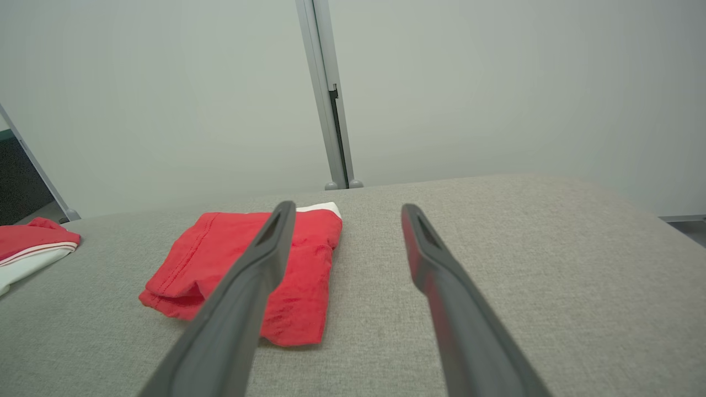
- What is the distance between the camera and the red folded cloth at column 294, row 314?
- 205 millimeters.
